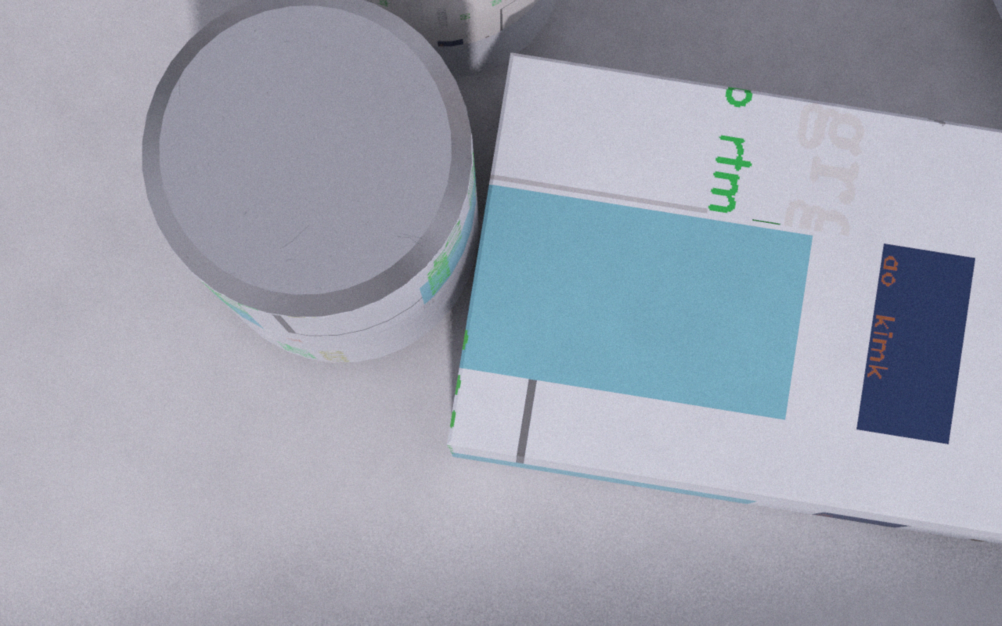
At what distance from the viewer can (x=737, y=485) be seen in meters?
0.564

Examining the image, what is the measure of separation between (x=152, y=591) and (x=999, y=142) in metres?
0.227

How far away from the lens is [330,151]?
20.16 inches

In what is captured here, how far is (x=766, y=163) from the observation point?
0.571 m

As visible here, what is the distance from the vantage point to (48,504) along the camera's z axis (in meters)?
0.627

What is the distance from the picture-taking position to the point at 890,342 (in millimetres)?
567

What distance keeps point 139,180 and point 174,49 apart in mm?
34

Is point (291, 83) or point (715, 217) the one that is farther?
point (715, 217)

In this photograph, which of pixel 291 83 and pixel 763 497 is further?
pixel 763 497

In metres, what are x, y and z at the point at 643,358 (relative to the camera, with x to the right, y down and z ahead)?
(0.031, 0.010, 0.566)

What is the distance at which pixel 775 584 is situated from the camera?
0.625 m

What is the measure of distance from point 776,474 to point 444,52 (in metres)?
0.127

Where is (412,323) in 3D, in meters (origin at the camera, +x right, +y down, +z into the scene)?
(-0.020, 0.002, 0.586)

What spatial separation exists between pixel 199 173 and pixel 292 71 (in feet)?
0.090

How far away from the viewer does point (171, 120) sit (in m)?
0.513

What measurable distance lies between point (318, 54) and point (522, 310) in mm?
84

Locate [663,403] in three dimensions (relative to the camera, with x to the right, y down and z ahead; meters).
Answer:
(0.036, 0.020, 0.565)

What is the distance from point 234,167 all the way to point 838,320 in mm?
142

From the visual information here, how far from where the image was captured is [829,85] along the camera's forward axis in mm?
637

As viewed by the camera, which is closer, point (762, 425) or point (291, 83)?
point (291, 83)

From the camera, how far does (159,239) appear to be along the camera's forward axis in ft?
2.078
